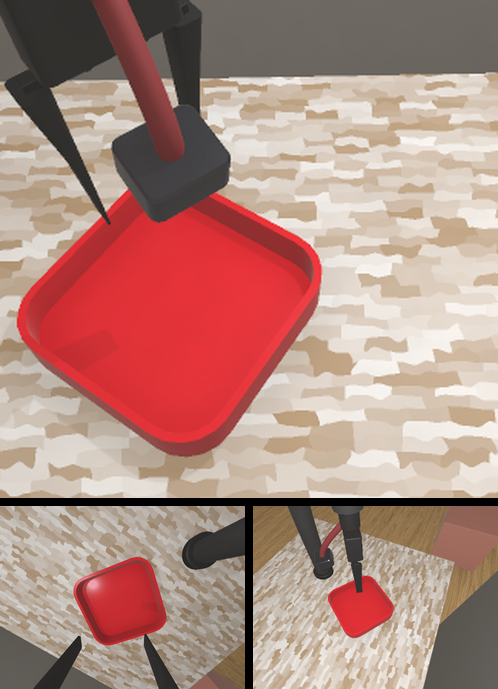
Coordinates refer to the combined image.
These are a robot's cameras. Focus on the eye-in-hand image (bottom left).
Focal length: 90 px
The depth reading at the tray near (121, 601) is 274 mm.
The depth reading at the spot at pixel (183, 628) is 292 mm.
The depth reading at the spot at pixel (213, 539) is 173 mm.
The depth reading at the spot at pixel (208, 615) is 282 mm.
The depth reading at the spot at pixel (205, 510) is 223 mm.
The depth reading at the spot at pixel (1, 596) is 280 mm.
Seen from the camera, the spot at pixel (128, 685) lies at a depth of 349 mm.
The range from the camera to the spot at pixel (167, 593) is 269 mm.
